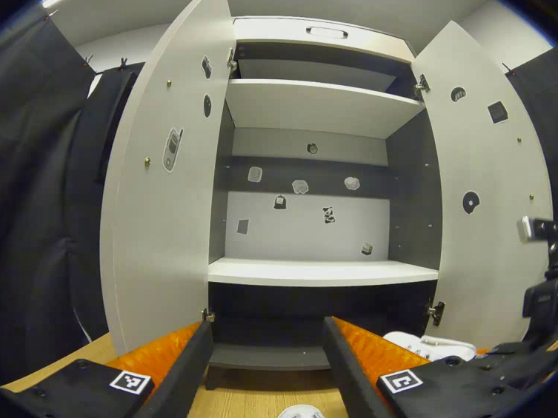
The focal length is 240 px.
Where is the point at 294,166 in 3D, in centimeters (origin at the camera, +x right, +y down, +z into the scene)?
(4.8, -14.9, 70.9)

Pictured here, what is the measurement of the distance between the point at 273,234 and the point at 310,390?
50.3 centimetres

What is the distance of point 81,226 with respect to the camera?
71.3cm

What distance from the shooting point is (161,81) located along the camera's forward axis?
179 millimetres

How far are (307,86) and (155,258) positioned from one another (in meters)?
0.502

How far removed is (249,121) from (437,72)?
556 millimetres

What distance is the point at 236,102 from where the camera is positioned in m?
0.560

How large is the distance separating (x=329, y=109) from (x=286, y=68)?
212mm

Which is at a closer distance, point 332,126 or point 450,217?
point 450,217

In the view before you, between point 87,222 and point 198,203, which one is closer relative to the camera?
point 198,203

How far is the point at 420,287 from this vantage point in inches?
18.11

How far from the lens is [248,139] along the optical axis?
70.6 cm

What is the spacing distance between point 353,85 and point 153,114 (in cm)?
68.8

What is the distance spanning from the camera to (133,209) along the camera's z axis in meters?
0.163

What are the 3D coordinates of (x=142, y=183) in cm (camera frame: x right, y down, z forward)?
(-11.6, -2.5, 17.7)

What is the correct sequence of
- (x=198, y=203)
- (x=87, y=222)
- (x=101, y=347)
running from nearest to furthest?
1. (x=198, y=203)
2. (x=101, y=347)
3. (x=87, y=222)

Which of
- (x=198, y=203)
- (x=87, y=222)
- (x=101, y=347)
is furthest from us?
(x=87, y=222)

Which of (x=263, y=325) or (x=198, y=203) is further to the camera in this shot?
(x=263, y=325)

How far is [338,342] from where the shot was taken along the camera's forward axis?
0.111m

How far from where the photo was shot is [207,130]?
355mm

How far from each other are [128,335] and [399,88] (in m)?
0.818

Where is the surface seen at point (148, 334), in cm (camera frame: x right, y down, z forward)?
(-12.1, 13.3, 16.7)

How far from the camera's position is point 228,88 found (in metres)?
0.492
